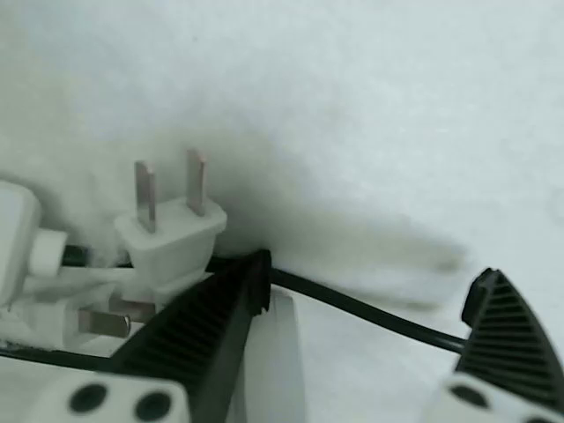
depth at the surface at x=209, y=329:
9 cm
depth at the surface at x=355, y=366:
17 cm
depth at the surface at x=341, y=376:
18 cm
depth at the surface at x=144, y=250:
8 cm
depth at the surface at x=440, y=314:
16 cm
